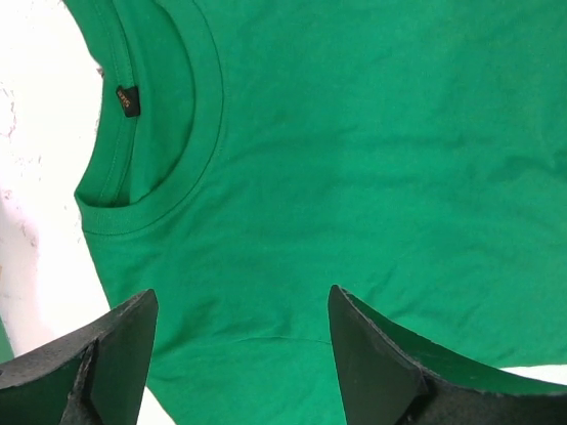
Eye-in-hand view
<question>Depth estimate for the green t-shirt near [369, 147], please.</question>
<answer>291 millimetres</answer>
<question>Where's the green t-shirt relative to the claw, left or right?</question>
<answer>right</answer>
